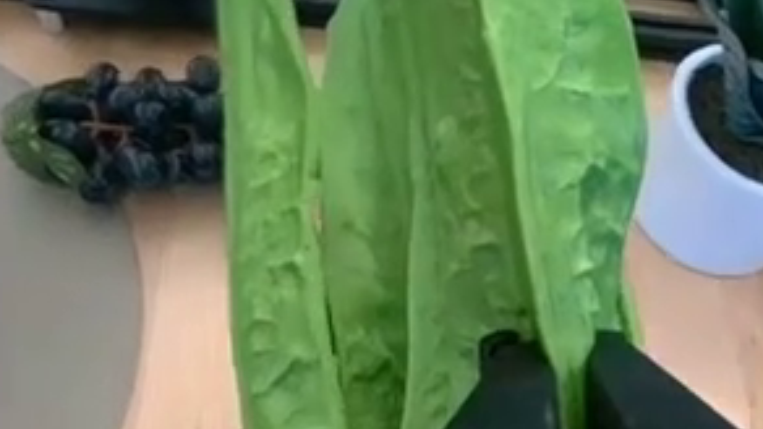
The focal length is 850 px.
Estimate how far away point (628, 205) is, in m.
0.114
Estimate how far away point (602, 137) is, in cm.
11.3
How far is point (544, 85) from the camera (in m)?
0.111
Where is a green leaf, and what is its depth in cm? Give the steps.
Pixel: (280, 317)
Edges: (225, 172), (314, 163)
Span in pixels = sqrt((314 - 225)**2 + (172 - 163)**2) = 89 px
Physical span ~ 1.5 cm
Depth = focal length * physical span / span in pixels = 850 * 1.5 / 89 = 14.3 cm
